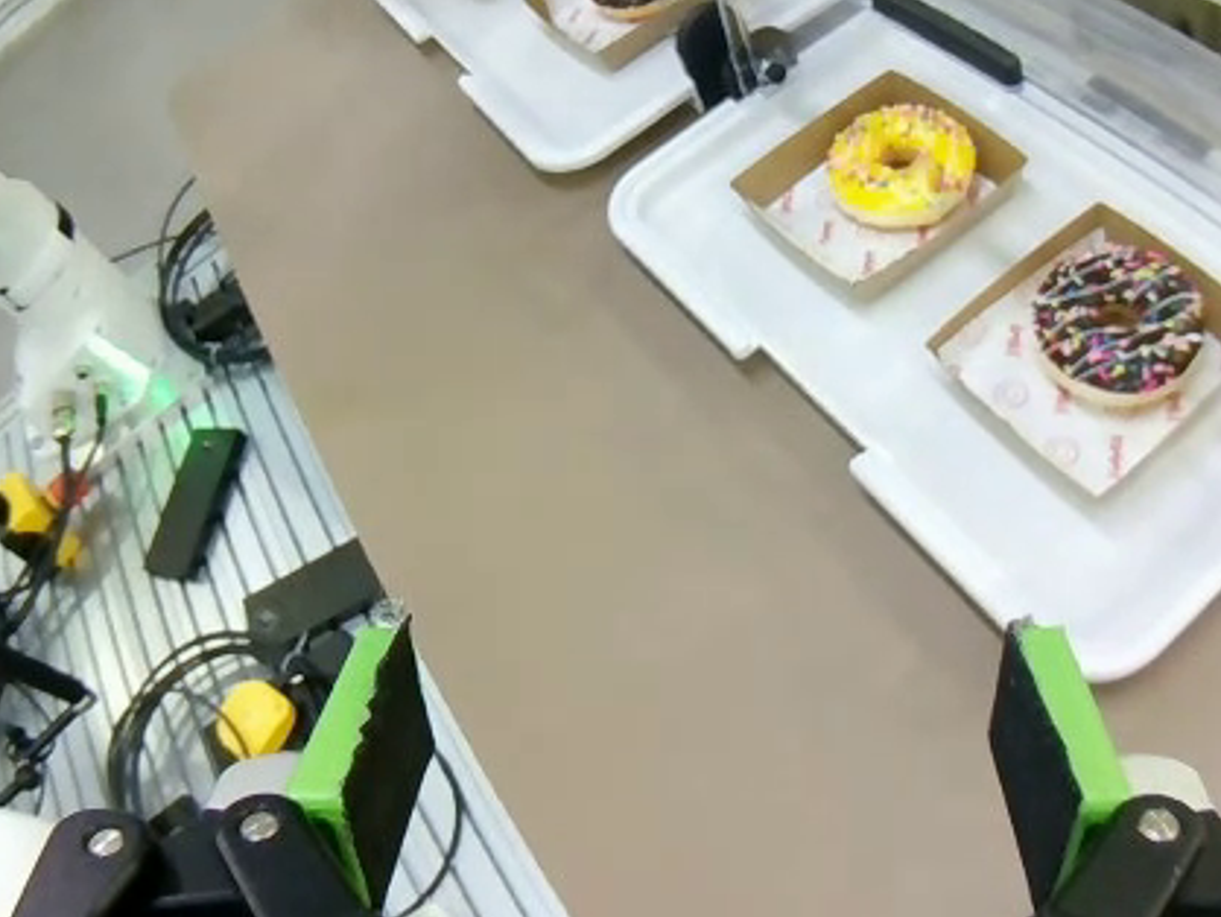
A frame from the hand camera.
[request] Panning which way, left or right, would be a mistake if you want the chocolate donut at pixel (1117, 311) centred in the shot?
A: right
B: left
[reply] B
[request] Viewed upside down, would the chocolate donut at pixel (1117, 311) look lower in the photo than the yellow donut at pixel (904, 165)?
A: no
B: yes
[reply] A
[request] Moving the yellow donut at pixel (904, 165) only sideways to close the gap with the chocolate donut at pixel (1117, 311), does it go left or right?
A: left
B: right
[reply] B
